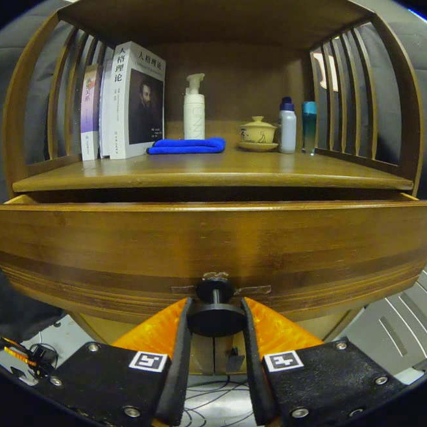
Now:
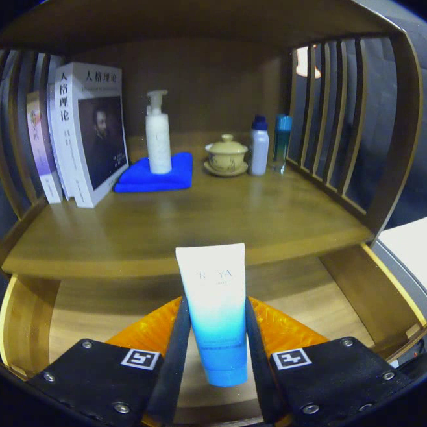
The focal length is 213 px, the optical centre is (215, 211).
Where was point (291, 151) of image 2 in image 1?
[320, 141]
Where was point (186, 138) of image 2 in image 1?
[220, 125]
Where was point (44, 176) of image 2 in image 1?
[85, 133]
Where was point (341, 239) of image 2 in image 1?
[376, 180]
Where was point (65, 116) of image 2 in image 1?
[119, 78]
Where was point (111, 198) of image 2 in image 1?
[144, 157]
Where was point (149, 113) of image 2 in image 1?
[187, 93]
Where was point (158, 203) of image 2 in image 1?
[189, 161]
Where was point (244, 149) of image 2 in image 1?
[274, 126]
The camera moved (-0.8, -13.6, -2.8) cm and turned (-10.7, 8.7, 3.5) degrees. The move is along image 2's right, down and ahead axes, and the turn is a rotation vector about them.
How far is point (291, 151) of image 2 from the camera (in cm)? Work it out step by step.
In image 1: (320, 141)
Lens distortion: too large to triangulate
Estimated depth ≈ 48.5 cm
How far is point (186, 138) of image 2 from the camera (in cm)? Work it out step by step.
In image 1: (220, 125)
Lens distortion: too large to triangulate
Estimated depth ≈ 46.3 cm
